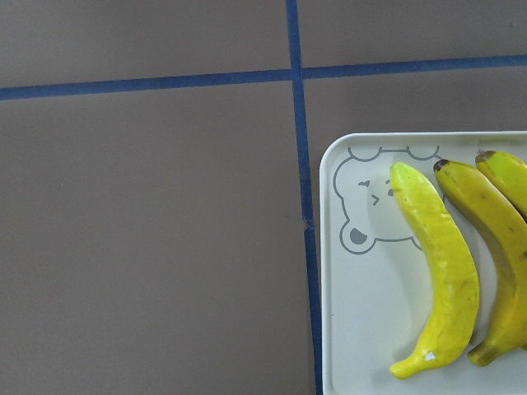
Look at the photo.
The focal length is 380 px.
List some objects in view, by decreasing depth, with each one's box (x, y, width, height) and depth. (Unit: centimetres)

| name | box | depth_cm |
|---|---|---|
| white tray | [320, 132, 207, 263] | 36.0 |
| yellow banana | [389, 162, 90, 217] | 33.8 |
| yellow banana | [434, 160, 93, 206] | 33.7 |
| yellow banana | [476, 151, 51, 67] | 33.3 |

